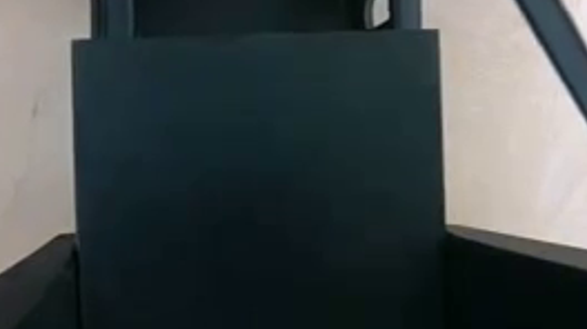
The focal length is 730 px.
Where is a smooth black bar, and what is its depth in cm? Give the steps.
Position in the image: (259, 145)
Endpoints: (81, 286), (436, 277)
Span in pixels = sqrt((436 - 81)^2 + (286 - 277)^2) = 355 px
Actual span ≈ 4.8 cm
Distance = focal length * actual span / span in pixels = 730 * 4.8 / 355 = 9.9 cm
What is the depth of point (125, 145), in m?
0.096
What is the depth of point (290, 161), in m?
0.096
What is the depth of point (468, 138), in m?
0.146
